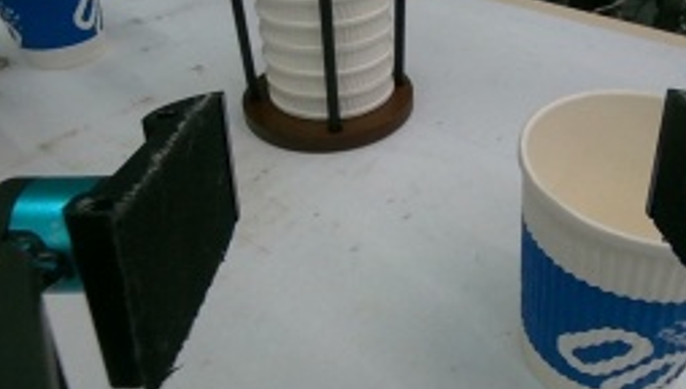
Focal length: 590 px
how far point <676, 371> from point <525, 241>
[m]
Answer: Roughly 0.065 m in a straight line.
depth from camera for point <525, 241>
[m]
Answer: Its depth is about 0.181 m.
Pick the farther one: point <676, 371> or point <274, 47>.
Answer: It would be point <274, 47>.
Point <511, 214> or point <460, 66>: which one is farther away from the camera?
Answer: Point <460, 66>, by depth.
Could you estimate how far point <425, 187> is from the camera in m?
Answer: 0.304 m or so.
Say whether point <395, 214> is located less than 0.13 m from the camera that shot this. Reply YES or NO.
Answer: NO.
